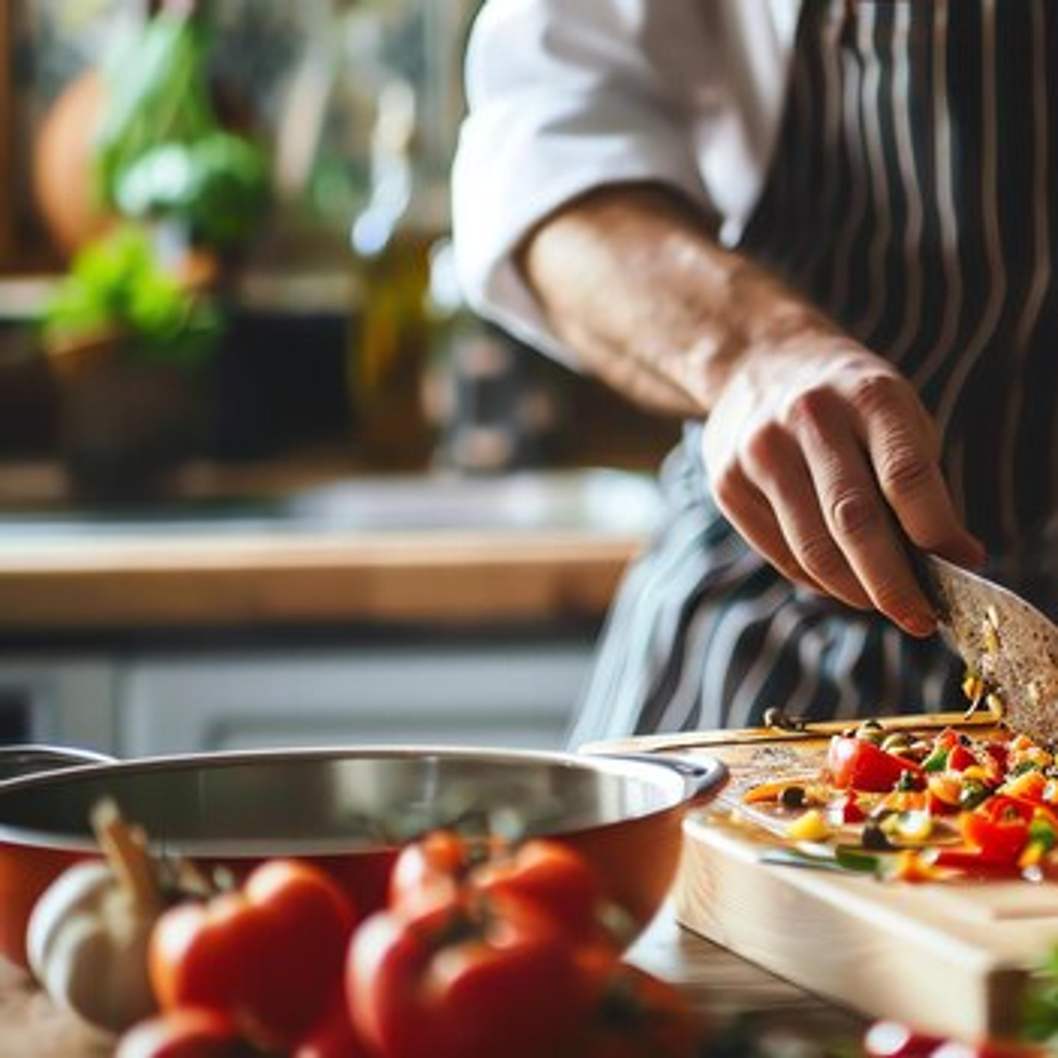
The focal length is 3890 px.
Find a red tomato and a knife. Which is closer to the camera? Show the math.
Red tomato: pixel (547, 887), depth ≈ 126.9 cm
Knife: pixel (1032, 673), depth ≈ 172.3 cm
Comparison: 126.9 < 172.3
Closer: red tomato
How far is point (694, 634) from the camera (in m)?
2.073
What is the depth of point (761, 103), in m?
2.136
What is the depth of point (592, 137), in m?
2.084
